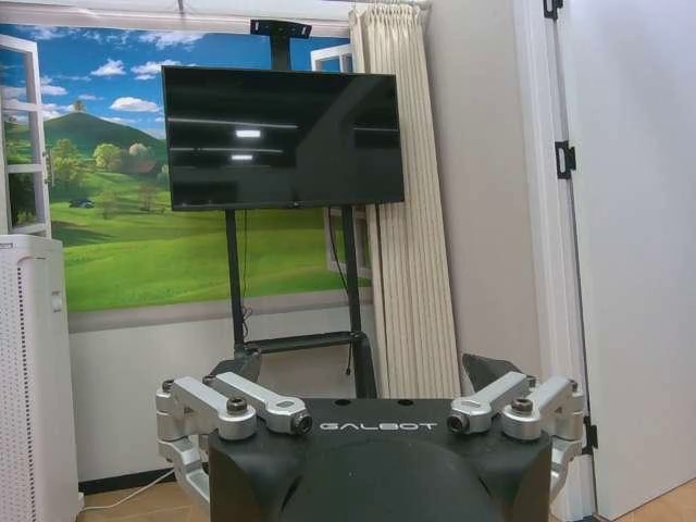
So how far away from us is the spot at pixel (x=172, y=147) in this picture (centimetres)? approximately 162.3 centimetres
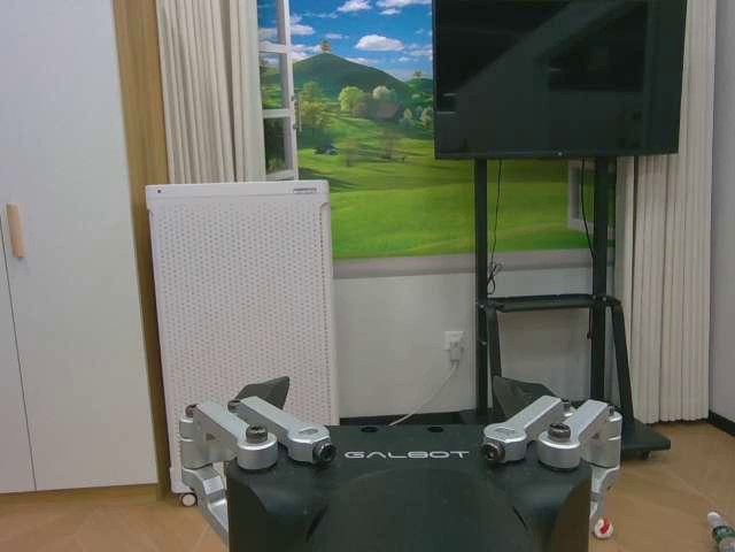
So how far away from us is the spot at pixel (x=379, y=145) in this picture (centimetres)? approximately 190.9 centimetres
